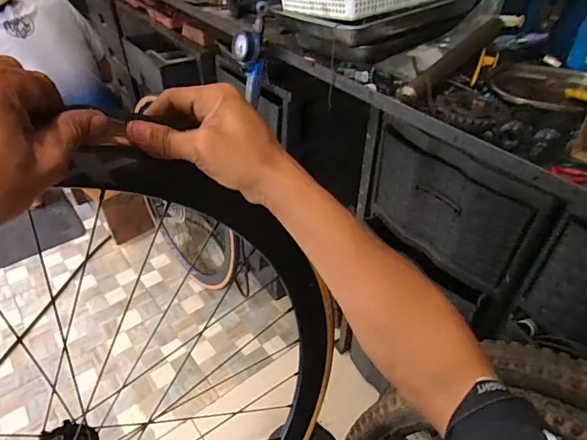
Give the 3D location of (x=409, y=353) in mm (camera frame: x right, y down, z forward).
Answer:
(97, 112, 344)

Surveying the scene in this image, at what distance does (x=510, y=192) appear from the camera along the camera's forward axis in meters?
0.63

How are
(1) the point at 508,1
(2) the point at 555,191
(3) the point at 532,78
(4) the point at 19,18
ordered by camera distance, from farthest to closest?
(4) the point at 19,18 → (1) the point at 508,1 → (3) the point at 532,78 → (2) the point at 555,191

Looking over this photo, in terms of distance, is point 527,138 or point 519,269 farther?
point 519,269

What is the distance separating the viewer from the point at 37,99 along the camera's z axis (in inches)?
9.87

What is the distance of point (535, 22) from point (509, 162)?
17.51 inches

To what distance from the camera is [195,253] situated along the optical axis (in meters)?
1.59

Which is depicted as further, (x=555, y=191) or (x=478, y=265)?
(x=478, y=265)

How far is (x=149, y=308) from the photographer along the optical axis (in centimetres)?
144.8

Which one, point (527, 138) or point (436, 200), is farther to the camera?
point (436, 200)

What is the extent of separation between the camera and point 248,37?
90.8 cm

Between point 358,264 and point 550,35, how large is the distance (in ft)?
2.65

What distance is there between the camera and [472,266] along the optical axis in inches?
29.41

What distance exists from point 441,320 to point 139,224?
158.9cm

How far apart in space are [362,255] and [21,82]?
260mm

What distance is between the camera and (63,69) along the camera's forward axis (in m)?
1.42

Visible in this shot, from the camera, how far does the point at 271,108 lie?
1069 mm

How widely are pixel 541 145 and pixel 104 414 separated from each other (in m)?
1.25

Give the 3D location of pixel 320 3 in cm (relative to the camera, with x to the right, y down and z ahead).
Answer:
(5.2, -41.4, 83.5)

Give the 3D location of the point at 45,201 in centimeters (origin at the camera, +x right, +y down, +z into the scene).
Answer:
(-107.1, -7.4, 181.6)

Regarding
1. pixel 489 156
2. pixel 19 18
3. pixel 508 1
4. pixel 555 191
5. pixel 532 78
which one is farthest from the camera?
pixel 19 18

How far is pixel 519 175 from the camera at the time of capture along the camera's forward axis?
0.60m

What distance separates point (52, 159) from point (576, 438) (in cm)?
66.7
